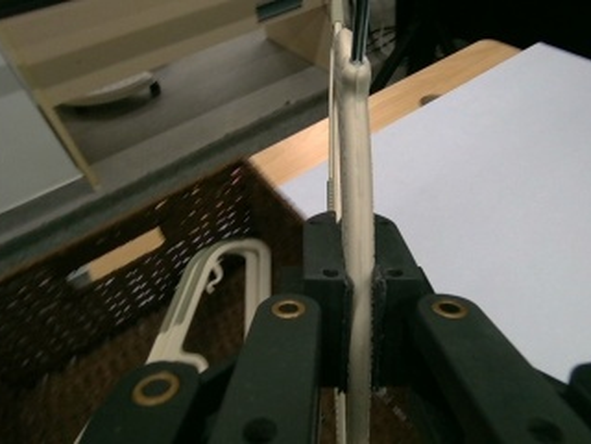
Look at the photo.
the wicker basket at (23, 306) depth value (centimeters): 31
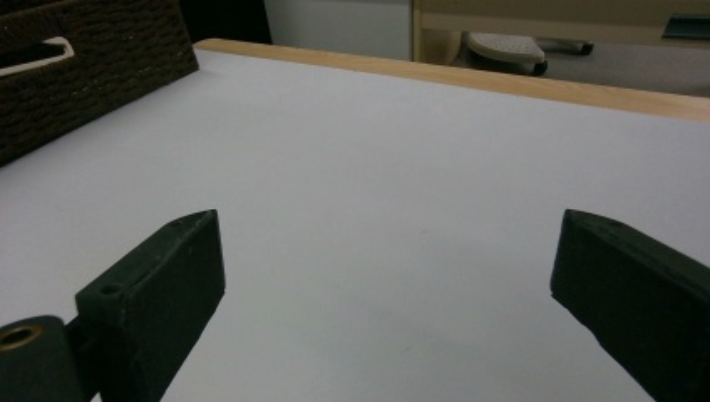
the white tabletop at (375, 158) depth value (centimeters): 32
